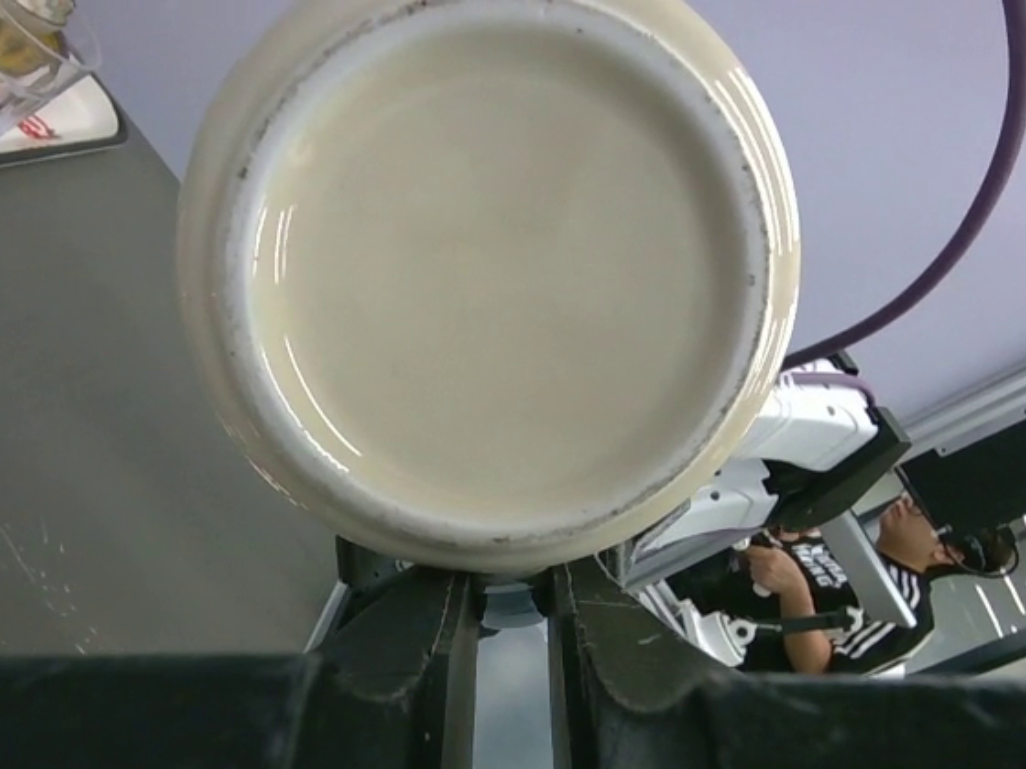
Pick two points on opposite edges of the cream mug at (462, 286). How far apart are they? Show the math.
True size ≈ 8.1 cm
Opposite edges: (180, 286), (797, 286)
Size in the image = 797 - 180 = 617 px
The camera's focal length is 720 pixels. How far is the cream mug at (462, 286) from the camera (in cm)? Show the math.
Distance = focal length × true size / size in the image = 720 × 8.1 / 617 = 9.5 cm
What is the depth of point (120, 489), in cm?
42.9
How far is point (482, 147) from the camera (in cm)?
9.1
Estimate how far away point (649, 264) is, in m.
0.093
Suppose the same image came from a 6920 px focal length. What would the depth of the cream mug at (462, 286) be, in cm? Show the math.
Distance = focal length × true size / size in the image = 6920 × 8.1 / 617 = 90.8 cm
